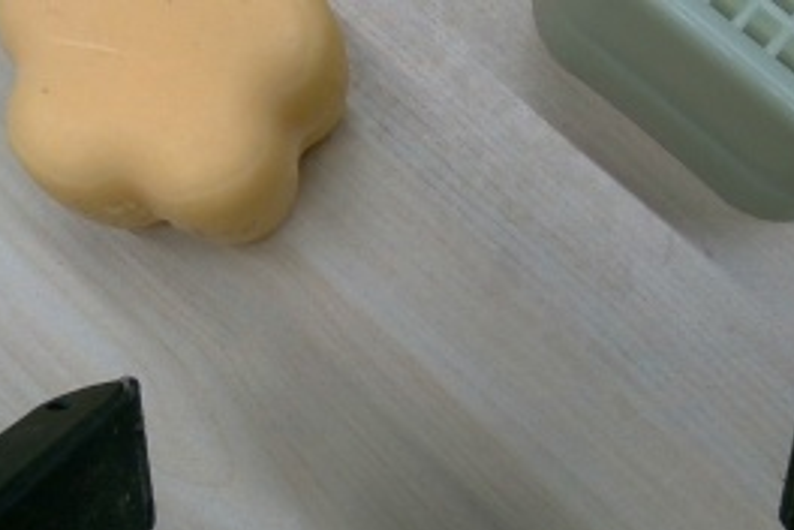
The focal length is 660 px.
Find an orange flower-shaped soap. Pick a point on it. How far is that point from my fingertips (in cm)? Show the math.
Where the fingertips would meet: pixel (459, 399), depth ≈ 11.2 cm
Orange flower-shaped soap: pixel (175, 97), depth ≈ 11.3 cm
Forward = object depth - fingertip depth = 11.3 - 11.2 = 0.1 cm
Right of the fingertips ≈ -4.9 cm
Down from the fingertips ≈ -5.2 cm
Total distance = sqrt(forward^2 + right^2 + down^2) = sqrt(0.1^2 + (-4.9)^2 + (-5.2)^2) = 7.1 cm
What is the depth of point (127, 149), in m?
0.11
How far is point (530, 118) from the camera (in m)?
0.15
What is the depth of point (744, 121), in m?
0.12
